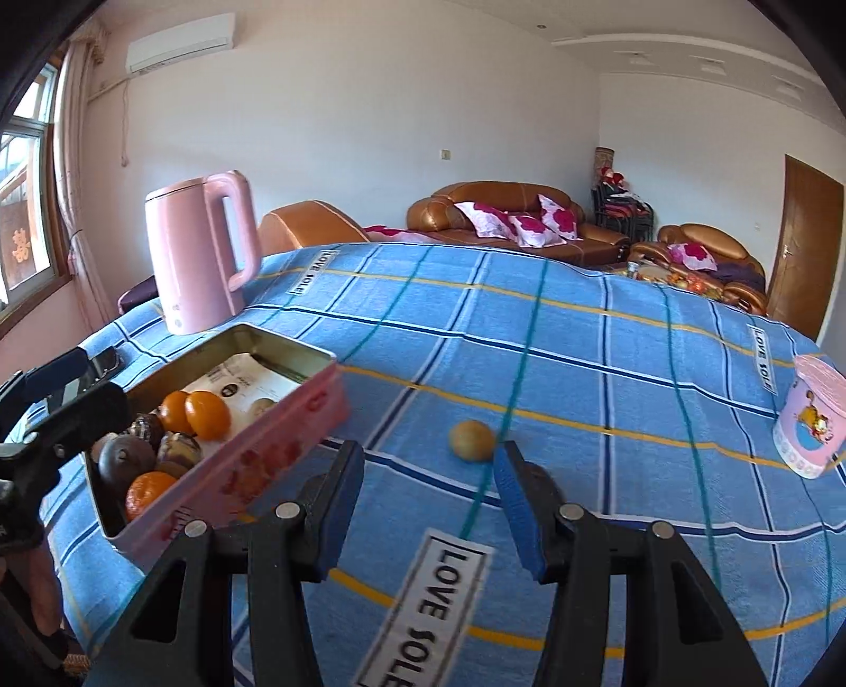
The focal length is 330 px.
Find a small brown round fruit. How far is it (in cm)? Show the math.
Pixel: (471, 437)
Opposite edges: (449, 440), (495, 440)
Size in pixels = 495 - 449 = 46 px
Real size ~ 2.9 cm
Distance = focal length * real size / size in pixels = 330 * 2.9 / 46 = 20.8 cm
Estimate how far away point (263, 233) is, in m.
1.306
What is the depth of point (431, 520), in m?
0.163
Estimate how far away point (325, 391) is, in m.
0.208
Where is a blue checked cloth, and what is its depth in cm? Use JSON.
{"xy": [597, 363], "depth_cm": 27.3}
